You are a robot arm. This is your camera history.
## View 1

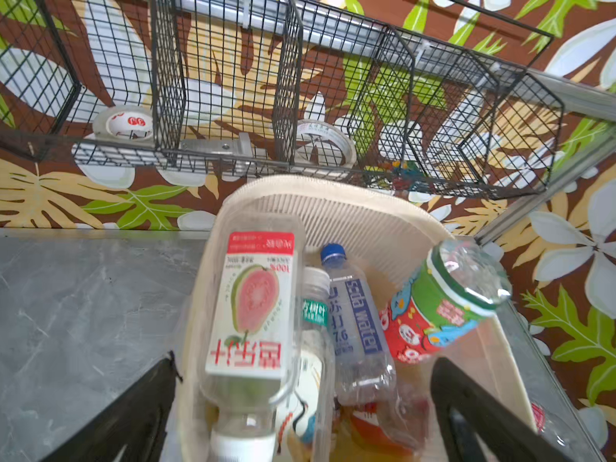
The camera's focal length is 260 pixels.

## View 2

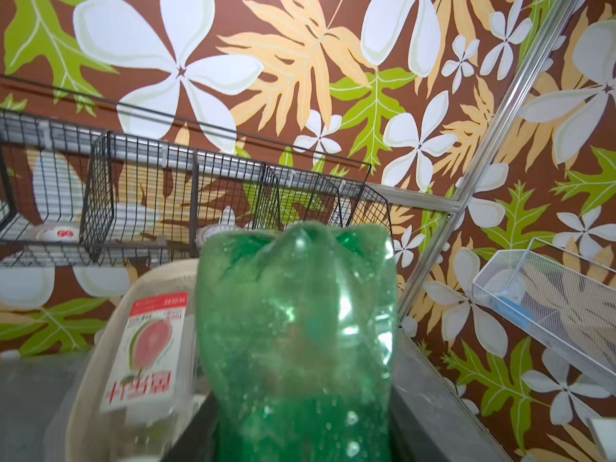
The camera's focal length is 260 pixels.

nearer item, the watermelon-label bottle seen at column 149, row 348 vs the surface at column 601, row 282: The watermelon-label bottle seen at column 149, row 348.
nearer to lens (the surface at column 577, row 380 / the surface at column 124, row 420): The surface at column 124, row 420.
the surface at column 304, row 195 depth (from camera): 54.2 centimetres.
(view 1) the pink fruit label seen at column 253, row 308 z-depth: 17.3 centimetres.
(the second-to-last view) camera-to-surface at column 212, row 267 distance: 18.7 centimetres.
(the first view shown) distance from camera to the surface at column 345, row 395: 22.1 centimetres.
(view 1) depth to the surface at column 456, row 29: 33.2 centimetres.
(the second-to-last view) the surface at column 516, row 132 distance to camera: 49.0 centimetres.
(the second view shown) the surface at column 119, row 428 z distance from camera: 18.2 centimetres.
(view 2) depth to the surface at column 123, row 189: 40.2 centimetres.
